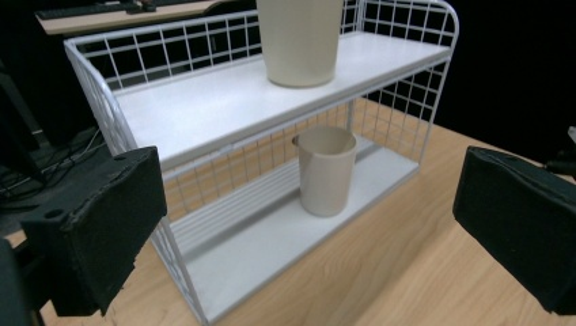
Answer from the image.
Is it pixel (x=128, y=294) or pixel (x=400, y=46) that's farther from the camera? pixel (x=400, y=46)
The cup seen at (x=326, y=169) is how far from the camera (millimetres)? 341
How far is it from the cup seen at (x=326, y=169) over to pixel (x=125, y=287) (millimetres)? 266
what's the real distance pixel (x=180, y=98) to pixel (x=128, y=294)
Report lengths in millimetres. 228
So how far away from us is pixel (x=125, y=287) in this picture (millimetres)? 332
Which sits further from the lens, pixel (x=405, y=165) or pixel (x=529, y=223)? pixel (x=405, y=165)
I want to know how far pixel (x=400, y=46) is from pixel (x=249, y=290). Report lengths in millimetres. 353
Where along the depth axis is pixel (x=249, y=290), counting from the camera (millimetres)? 312
